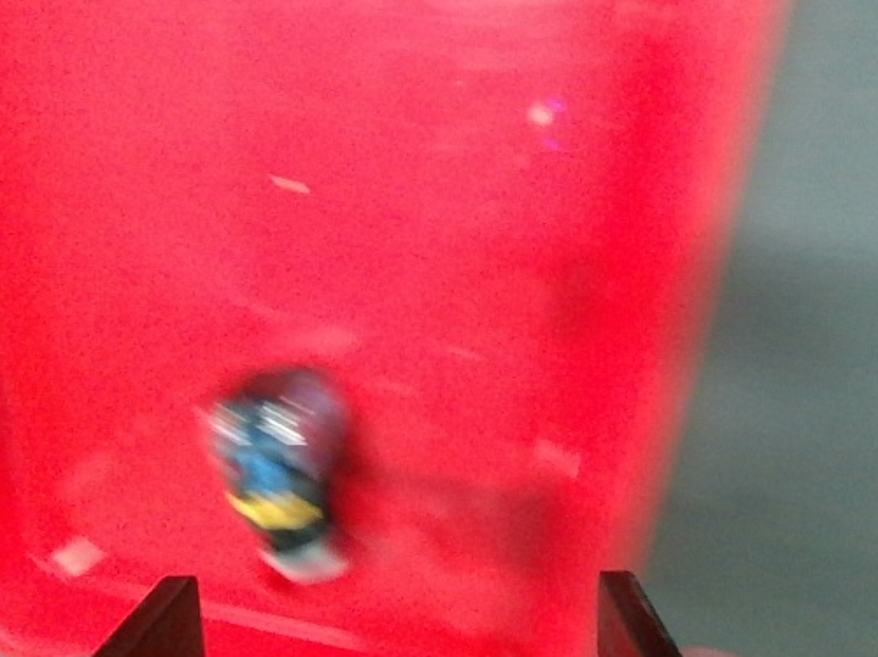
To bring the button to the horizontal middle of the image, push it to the right.
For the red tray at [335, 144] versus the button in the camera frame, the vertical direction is up.
